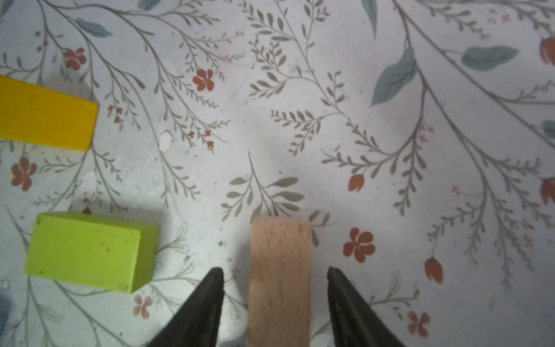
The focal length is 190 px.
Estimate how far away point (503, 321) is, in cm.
9.7
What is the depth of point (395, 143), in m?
0.11
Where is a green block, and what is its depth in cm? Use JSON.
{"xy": [87, 249], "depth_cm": 9.9}
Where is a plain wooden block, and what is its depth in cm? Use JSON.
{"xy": [280, 243], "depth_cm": 9.4}
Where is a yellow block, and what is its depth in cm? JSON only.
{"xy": [47, 117], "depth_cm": 10.8}
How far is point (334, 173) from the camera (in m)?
0.11
